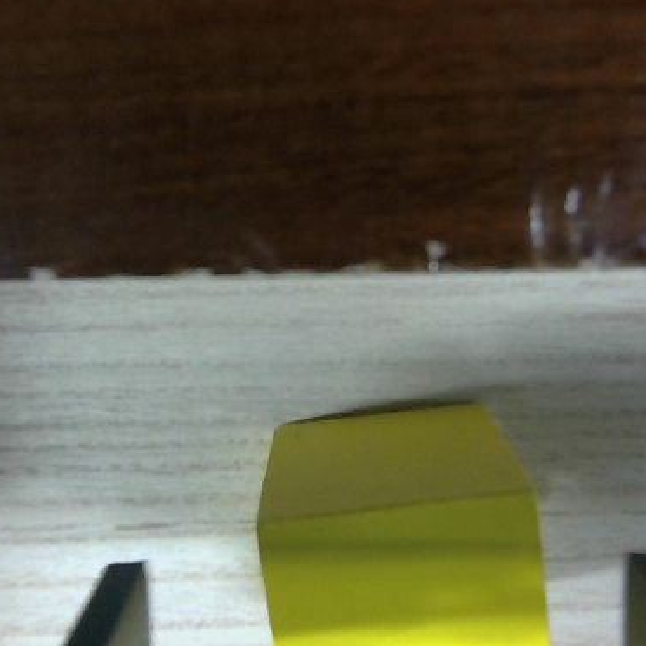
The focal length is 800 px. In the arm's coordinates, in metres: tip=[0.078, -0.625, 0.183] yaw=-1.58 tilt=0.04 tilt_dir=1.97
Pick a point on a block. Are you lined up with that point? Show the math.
Block: pixel (402, 566)
Spot straight below the gripper: (381, 577)
Error right in the picture ≈ 0.002 m
Error up in the picture ≈ 0.016 m
Picture right, in the arm's axes = (cos(yaw), sin(yaw)) = (cos(-1.58), sin(-1.58)) = (-0.009, -1.000)
Picture up, in the arm's axes = (-sin(yaw), cos(yaw)) = (1.000, -0.009)
Move = error right × picture right + error up × picture up = 0.002 × (-0.009, -1.000) + 0.016 × (1.000, -0.009) = (0.016, -0.002) m
Target = tip + move = (0.078, -0.625) + (0.016, -0.002) = (0.094, -0.627) m
Distance to move = √(0.016² + (-0.002)²) = 0.016 m
Lined up (within 0.02 m)? 0.016 < 0.02, so yes
